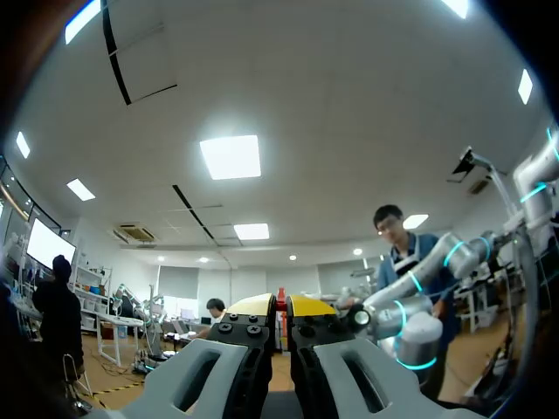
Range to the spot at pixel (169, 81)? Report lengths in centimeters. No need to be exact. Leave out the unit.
98
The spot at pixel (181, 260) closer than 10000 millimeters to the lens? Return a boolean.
true
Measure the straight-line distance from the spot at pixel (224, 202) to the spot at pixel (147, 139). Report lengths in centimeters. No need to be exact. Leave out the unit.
140
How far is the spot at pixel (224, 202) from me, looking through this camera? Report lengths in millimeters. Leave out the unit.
2547
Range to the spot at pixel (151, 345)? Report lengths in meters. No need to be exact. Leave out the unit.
1.56
